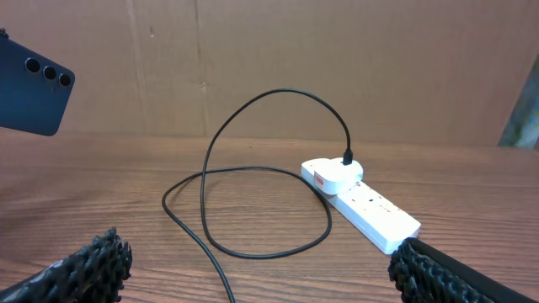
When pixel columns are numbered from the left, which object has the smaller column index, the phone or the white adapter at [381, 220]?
The phone
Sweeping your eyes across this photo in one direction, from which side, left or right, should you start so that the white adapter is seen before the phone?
Right
